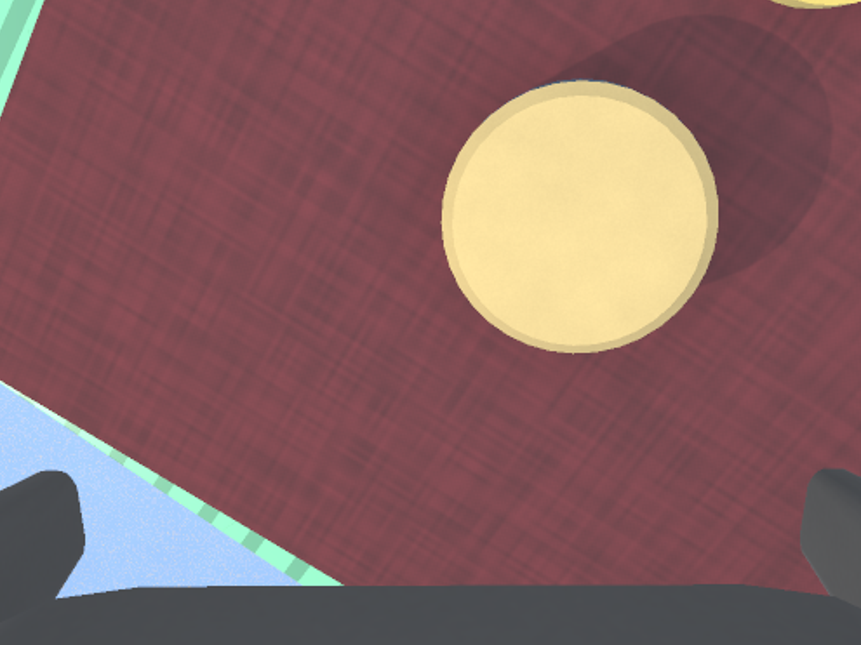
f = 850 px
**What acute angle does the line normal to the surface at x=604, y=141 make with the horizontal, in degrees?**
About 90°

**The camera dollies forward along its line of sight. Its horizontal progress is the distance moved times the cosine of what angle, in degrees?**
About 71°

